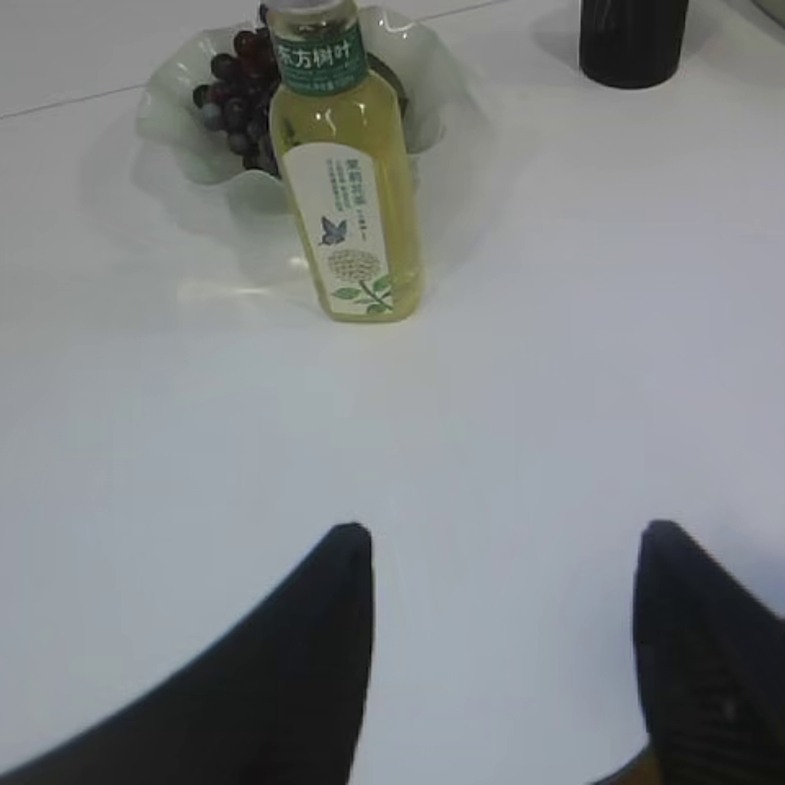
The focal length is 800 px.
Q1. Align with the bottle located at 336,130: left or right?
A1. left

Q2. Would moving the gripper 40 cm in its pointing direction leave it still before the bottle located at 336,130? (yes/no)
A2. no

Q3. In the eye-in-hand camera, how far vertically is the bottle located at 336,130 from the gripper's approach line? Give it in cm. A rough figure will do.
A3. up: 4 cm

